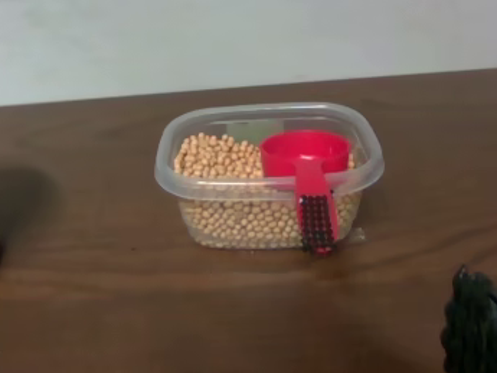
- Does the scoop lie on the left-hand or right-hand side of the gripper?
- right
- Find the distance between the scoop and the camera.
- 31.8 centimetres
